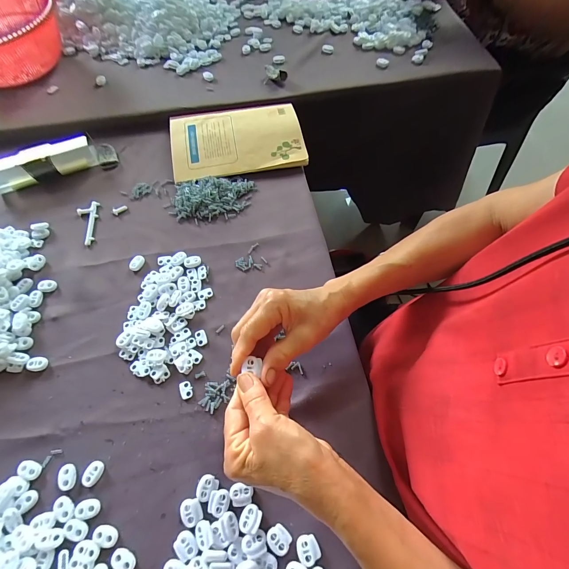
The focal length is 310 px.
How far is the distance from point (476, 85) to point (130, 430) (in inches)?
30.85

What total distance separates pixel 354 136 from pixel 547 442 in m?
0.58

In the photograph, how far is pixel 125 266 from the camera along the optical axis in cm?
41.6

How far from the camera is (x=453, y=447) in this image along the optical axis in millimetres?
239

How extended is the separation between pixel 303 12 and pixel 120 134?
0.48 metres

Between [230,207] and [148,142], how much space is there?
0.20 m

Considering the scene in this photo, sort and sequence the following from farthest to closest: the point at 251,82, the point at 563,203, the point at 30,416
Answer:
the point at 251,82 → the point at 30,416 → the point at 563,203

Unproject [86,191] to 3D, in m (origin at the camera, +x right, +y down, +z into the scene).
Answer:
(-0.307, -0.144, 0.479)

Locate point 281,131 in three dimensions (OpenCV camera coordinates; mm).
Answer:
(-5, -248, 503)

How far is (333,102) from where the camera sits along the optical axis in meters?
0.56

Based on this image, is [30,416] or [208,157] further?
[208,157]

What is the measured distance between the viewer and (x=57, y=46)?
60.3 cm

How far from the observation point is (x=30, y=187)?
1.591ft

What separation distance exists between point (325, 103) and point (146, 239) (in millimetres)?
395

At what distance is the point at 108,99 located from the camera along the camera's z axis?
577 mm

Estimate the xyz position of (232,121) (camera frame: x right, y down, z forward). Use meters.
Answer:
(-0.087, -0.273, 0.517)

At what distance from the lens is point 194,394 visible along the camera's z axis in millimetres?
342

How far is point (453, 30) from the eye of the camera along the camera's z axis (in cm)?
62.7

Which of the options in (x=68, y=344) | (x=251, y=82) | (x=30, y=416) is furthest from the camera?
(x=251, y=82)

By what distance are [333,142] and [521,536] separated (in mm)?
615

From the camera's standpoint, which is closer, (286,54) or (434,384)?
(434,384)

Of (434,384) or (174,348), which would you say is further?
(174,348)

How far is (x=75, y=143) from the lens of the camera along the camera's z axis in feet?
1.57
